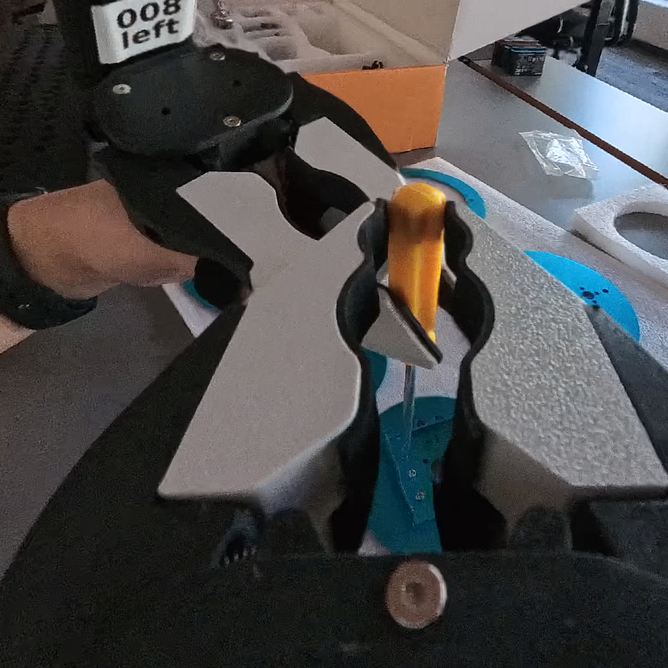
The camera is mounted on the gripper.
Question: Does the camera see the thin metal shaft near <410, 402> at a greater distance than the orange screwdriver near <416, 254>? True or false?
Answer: true

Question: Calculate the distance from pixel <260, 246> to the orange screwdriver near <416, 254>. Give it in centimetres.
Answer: ~5.1 centimetres

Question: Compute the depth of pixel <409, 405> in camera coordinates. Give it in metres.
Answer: ~0.209 metres

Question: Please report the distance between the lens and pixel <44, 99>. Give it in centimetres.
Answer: ~50.5 centimetres

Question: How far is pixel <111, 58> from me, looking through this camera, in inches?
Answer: ~7.2 inches

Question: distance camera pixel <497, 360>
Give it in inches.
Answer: ~3.2 inches

